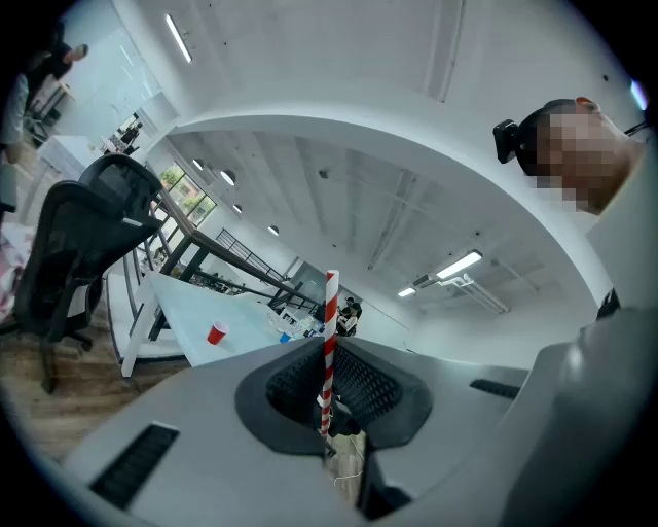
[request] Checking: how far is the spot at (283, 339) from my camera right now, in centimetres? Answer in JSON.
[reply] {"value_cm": 101.7}
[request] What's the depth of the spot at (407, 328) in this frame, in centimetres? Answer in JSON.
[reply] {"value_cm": 564.8}
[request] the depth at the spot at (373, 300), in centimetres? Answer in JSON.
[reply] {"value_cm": 614.9}
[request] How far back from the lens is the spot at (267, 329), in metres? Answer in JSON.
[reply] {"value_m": 1.058}
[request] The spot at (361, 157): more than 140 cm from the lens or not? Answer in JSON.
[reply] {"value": true}
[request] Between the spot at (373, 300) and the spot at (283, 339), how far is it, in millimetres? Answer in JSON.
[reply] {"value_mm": 5693}
